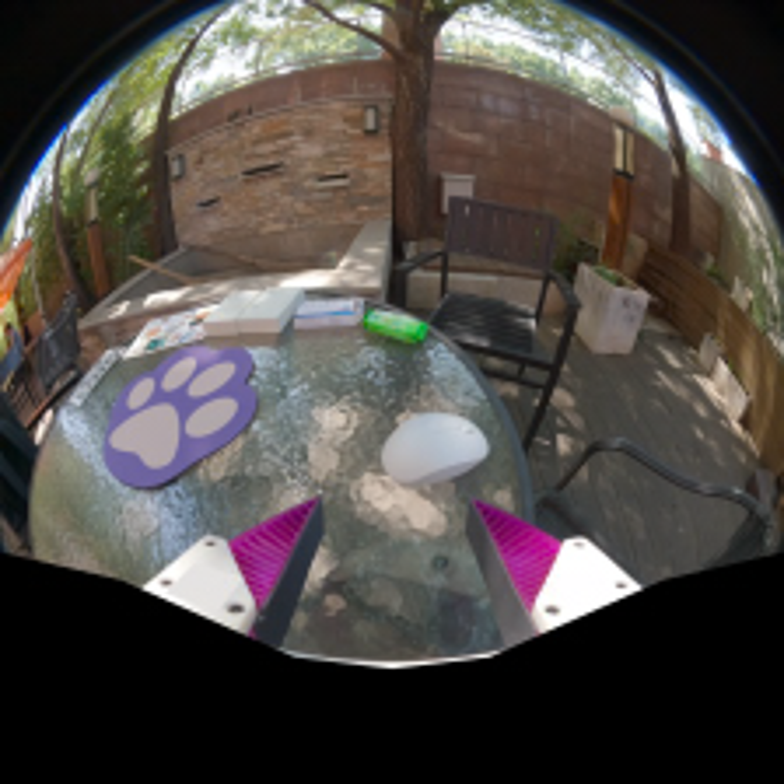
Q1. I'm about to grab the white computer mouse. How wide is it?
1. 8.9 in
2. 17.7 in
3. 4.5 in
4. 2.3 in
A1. 4. 2.3 in

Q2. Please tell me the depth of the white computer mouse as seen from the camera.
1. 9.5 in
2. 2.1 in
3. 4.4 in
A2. 1. 9.5 in

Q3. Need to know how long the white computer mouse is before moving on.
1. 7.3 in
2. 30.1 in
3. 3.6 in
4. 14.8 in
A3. 3. 3.6 in

